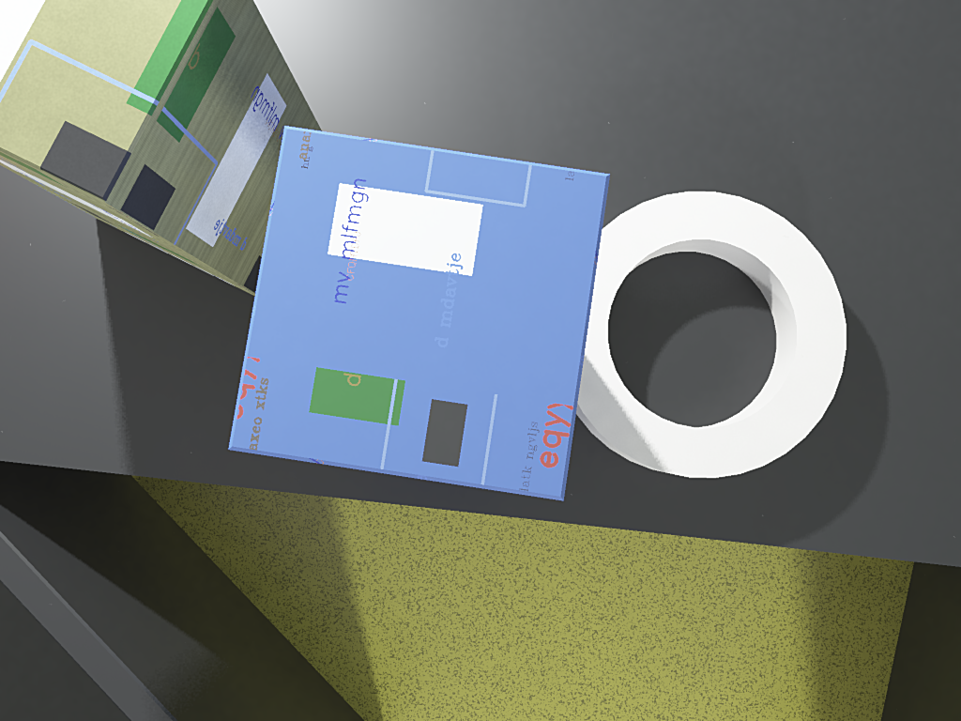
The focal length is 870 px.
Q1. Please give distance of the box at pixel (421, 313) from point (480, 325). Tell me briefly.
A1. Around 1.2 centimeters.

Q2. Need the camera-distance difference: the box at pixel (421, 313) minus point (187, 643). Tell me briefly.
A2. Roughly -24.6 centimeters.

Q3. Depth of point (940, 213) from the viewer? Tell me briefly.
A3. Around 37.7 centimeters.

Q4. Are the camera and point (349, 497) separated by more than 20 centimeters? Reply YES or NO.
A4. YES

